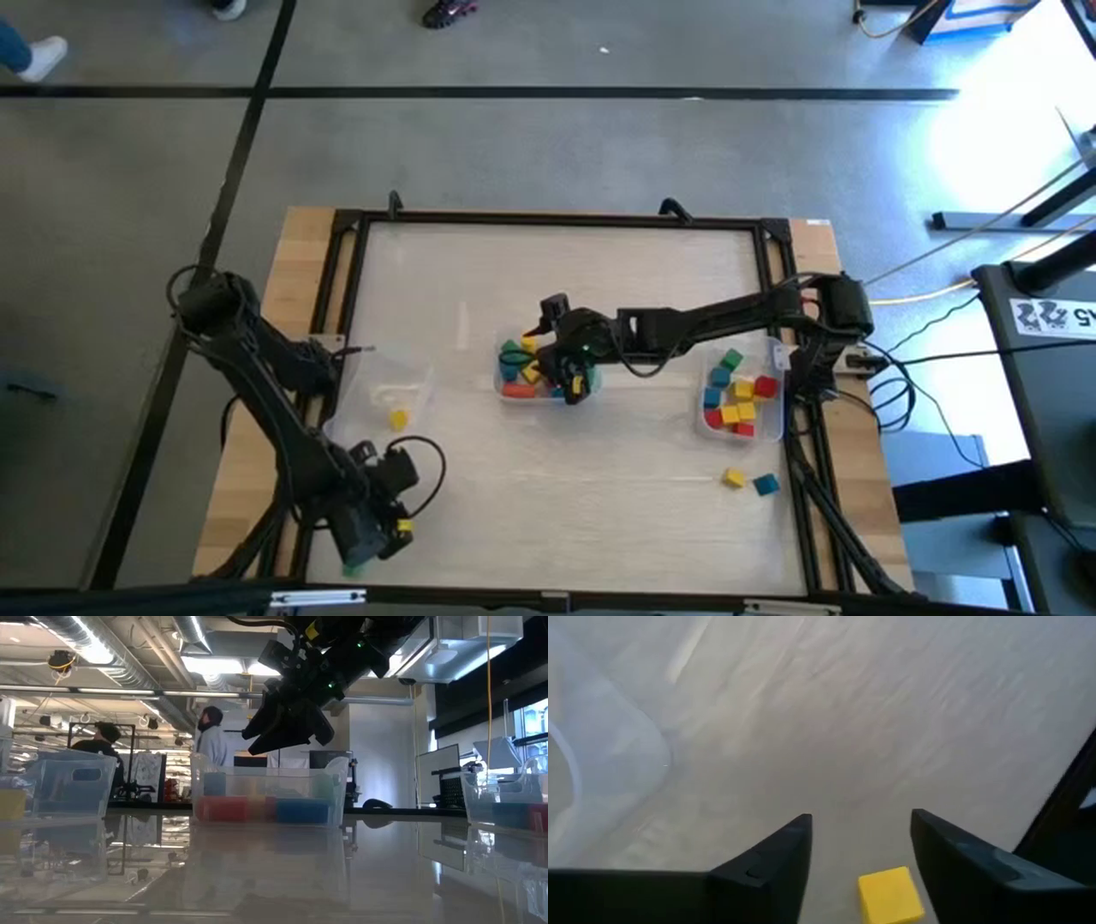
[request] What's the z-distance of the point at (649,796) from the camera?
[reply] Roughly 151 mm.
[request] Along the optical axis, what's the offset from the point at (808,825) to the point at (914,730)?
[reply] Something like 75 mm.
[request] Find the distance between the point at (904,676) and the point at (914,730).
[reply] Close to 31 mm.
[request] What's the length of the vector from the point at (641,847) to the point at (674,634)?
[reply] Approximately 112 mm.
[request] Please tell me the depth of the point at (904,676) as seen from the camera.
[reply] The camera is 161 mm from the point at (904,676).
